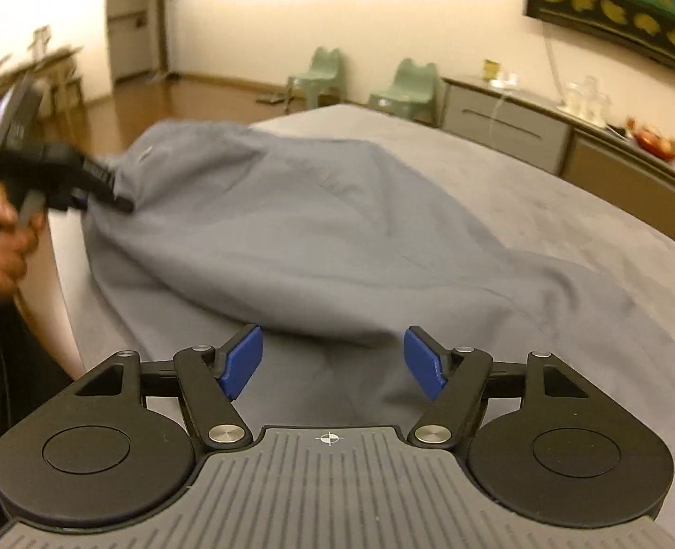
The depth of pixel (x=257, y=100) exceeds that of pixel (x=610, y=131) by 1.58 m.
Measured from the camera, pixel (x=304, y=24) sits behind pixel (x=404, y=143) by 1.75 m.
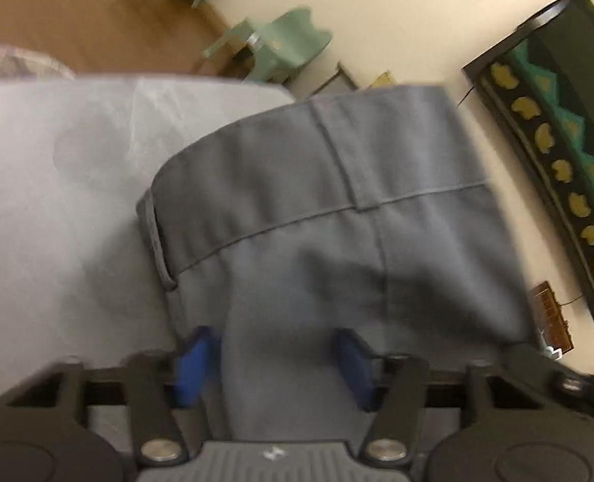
The depth of pixel (x=546, y=62) exceeds that of pixel (x=377, y=392) by 1.21 m.
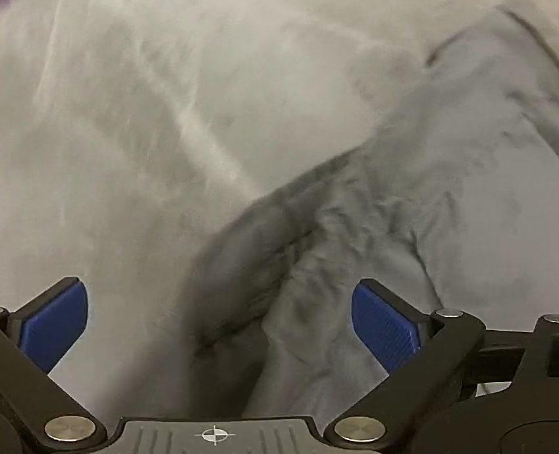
The depth of pixel (x=172, y=58) exceeds that of pixel (x=484, y=280) by 0.05 m.
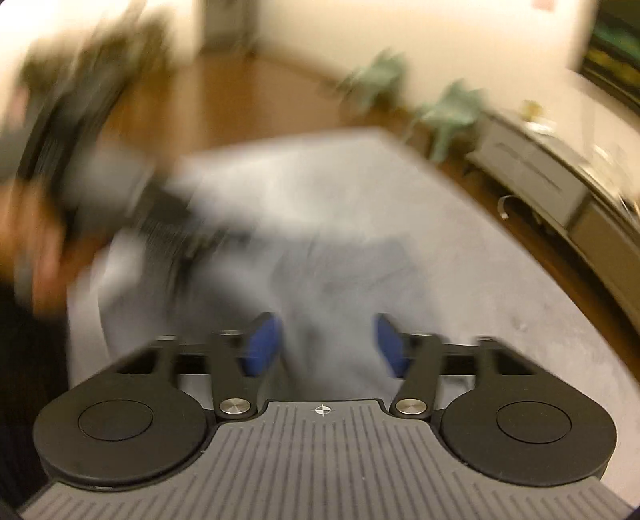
The depth of pixel (x=211, y=21) exceeds that of pixel (x=337, y=18) by 0.96 m.
